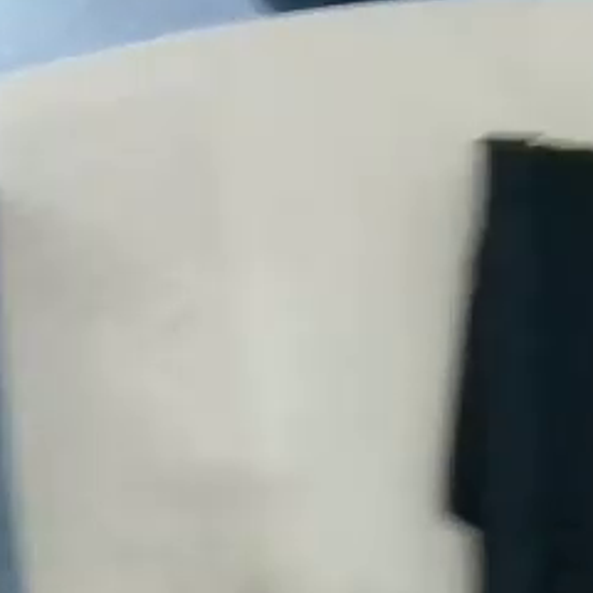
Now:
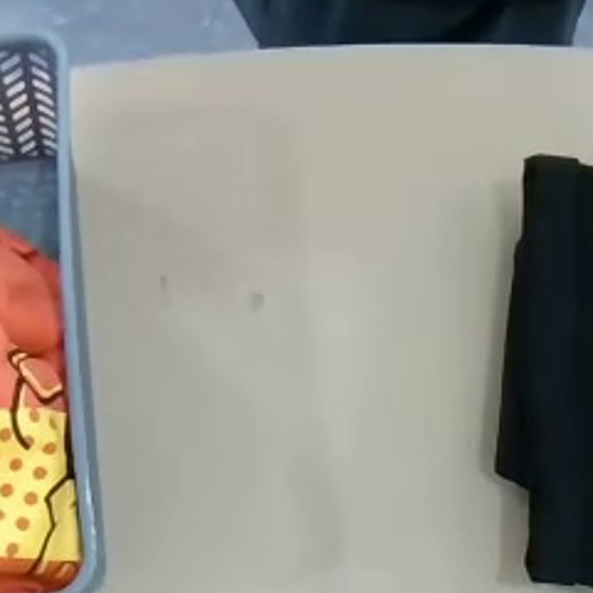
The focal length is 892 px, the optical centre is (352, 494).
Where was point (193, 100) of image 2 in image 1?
[122, 95]
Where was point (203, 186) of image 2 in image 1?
[130, 194]
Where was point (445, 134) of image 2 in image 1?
[409, 109]
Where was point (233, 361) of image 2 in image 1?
[157, 393]
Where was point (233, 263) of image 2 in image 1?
[159, 280]
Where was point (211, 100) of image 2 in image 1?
[141, 93]
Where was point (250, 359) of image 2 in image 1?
[176, 390]
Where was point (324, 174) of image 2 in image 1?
[264, 168]
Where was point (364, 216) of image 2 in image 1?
[308, 215]
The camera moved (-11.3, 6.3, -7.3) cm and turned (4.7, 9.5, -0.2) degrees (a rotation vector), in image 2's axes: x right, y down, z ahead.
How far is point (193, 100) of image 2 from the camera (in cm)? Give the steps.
Match in image 1: (122, 95)
Lens distortion: too large to triangulate
Estimated depth ~ 55.5 cm
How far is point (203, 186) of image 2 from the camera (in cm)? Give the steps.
Match in image 1: (130, 194)
Lens distortion: too large to triangulate
Estimated depth ~ 54.6 cm
